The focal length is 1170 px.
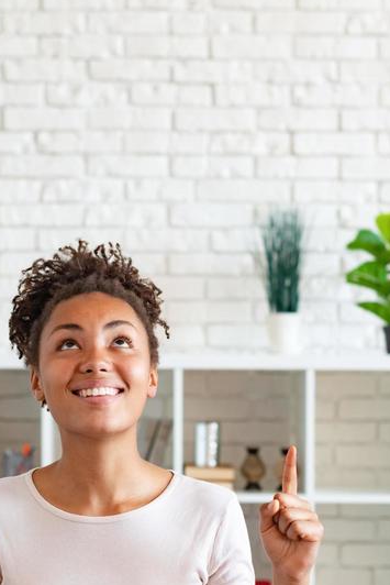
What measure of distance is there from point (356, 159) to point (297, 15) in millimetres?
490

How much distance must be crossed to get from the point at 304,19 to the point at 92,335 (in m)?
2.22

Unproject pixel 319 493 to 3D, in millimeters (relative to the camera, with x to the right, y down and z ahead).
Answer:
(359, 580, 3392)

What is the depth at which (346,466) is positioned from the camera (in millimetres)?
3727

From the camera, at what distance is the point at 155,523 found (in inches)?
68.8

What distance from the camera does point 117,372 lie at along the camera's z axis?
1.78 meters

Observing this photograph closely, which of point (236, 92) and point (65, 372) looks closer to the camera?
point (65, 372)

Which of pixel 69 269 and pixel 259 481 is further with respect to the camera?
pixel 259 481

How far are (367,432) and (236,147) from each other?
0.99m

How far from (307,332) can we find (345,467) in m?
0.45

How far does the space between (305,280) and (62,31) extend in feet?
3.59

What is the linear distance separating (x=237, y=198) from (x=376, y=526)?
1.13m

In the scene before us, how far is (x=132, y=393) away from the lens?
1.79m

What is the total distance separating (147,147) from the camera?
3713 mm

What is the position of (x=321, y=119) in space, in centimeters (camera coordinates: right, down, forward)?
(40, -55, 375)

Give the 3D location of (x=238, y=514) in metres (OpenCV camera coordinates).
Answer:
(0.07, 0.34, 1.81)

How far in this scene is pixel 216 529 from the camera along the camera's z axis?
1.76 metres

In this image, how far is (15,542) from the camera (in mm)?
1727

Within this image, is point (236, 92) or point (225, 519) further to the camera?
point (236, 92)

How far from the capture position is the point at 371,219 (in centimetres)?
375

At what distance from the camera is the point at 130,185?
371 cm
